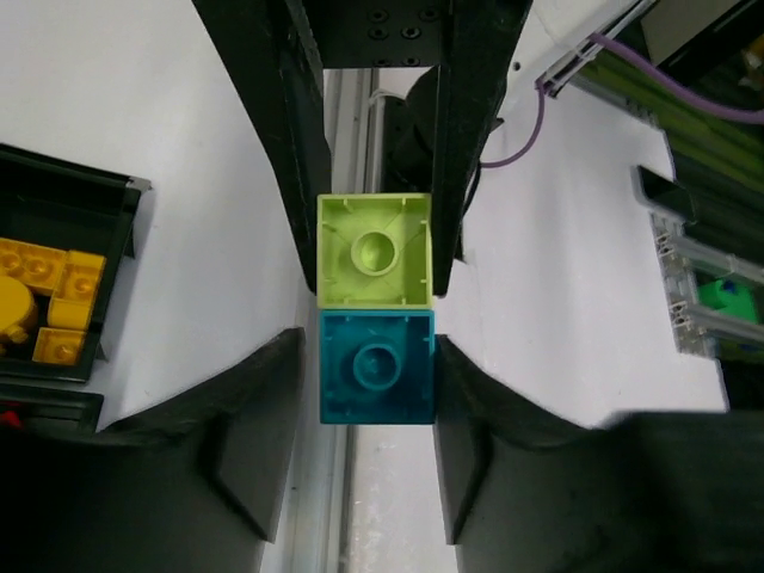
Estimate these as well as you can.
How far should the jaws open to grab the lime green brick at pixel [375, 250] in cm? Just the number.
3.2
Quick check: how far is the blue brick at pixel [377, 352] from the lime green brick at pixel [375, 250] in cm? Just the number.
2.9
